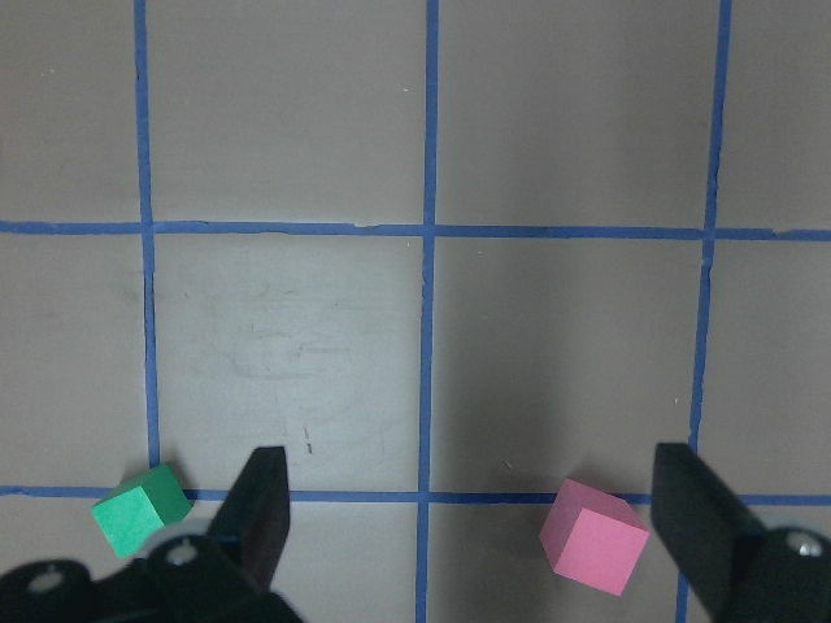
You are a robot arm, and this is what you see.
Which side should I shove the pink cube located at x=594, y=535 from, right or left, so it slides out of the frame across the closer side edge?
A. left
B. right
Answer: A
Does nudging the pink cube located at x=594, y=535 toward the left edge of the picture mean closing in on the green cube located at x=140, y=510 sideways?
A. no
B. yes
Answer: B
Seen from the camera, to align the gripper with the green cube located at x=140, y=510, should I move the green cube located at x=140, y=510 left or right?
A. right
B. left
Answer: A
